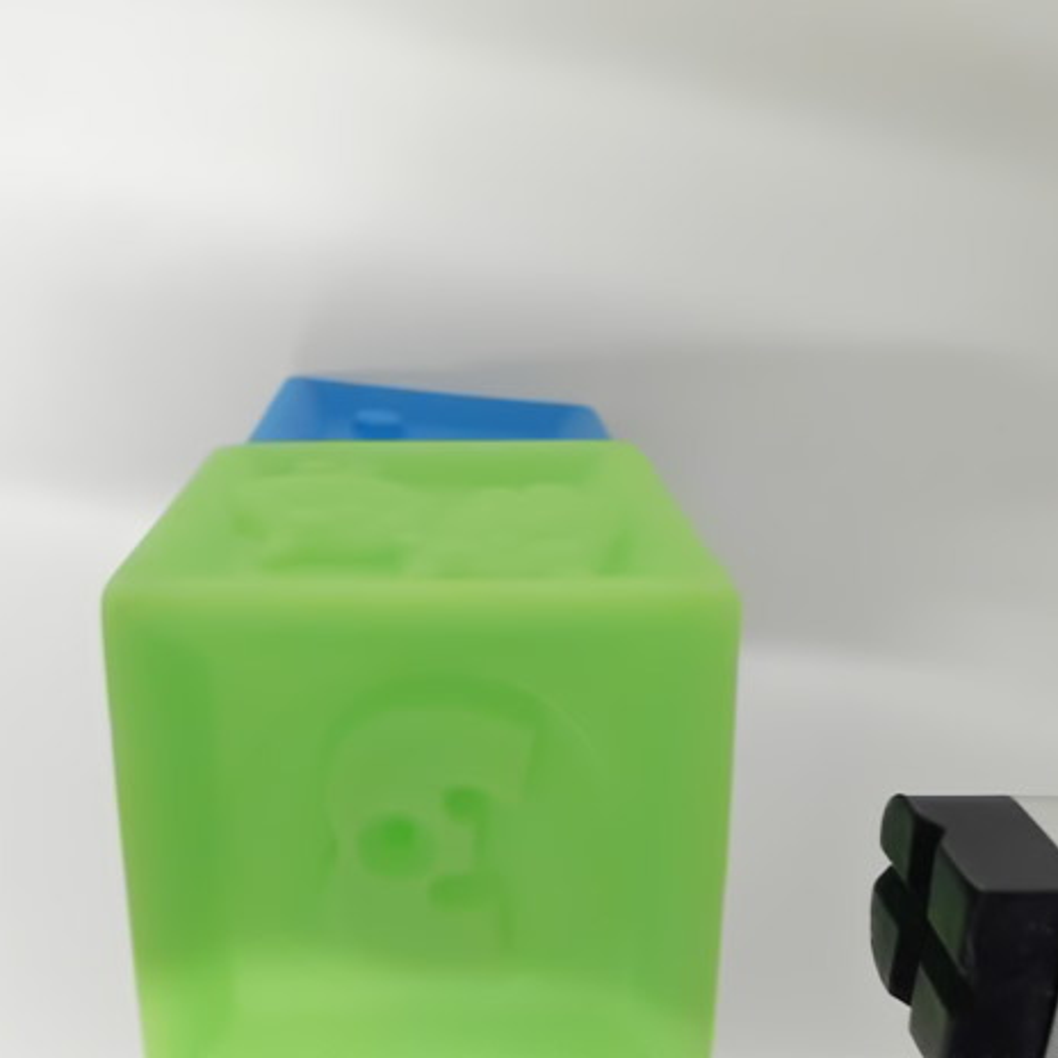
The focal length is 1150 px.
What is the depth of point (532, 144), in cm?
18.6
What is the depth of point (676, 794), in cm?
10.3
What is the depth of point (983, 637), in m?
0.209
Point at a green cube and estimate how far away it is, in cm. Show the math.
Location: (422, 676)
Edge pixels: (115, 750), (730, 750)
Size in the image = 730 − 115 = 615 px
True size ≈ 5.4 cm
Distance = focal length × true size / size in the image = 1150 × 5.4 / 615 = 10.1 cm
